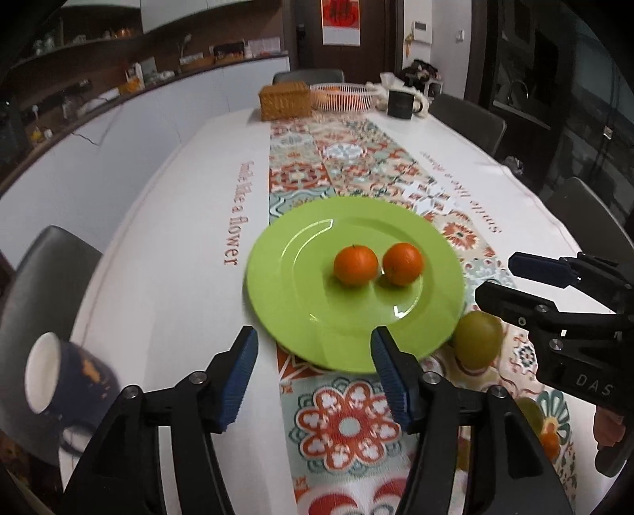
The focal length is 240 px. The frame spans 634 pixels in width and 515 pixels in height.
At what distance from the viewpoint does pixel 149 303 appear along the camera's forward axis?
0.24 metres

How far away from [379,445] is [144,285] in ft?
1.00

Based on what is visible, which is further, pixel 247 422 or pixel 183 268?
pixel 183 268

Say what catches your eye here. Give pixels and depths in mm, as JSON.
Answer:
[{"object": "green plate", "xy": [301, 317], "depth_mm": 209}, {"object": "green-yellow fruit", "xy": [478, 345], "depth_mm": 153}, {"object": "patterned runner", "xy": [349, 428], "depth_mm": 156}]

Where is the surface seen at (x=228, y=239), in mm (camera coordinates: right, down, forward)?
(-109, -39, 296)

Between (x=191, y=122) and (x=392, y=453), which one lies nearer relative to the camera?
(x=392, y=453)

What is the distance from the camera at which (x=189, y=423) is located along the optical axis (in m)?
0.06

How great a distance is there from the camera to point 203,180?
0.41m

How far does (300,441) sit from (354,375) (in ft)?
0.23

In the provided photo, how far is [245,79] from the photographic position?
1.25m

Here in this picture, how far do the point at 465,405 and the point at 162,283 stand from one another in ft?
1.00

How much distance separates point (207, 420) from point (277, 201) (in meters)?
0.32

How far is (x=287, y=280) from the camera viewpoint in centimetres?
23.7

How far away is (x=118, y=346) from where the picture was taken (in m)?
0.20

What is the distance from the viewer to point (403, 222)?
278 millimetres

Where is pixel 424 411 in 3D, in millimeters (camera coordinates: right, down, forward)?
(35, 46, 63)

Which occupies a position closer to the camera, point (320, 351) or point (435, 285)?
point (320, 351)

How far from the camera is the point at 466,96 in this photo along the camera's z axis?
3.895ft
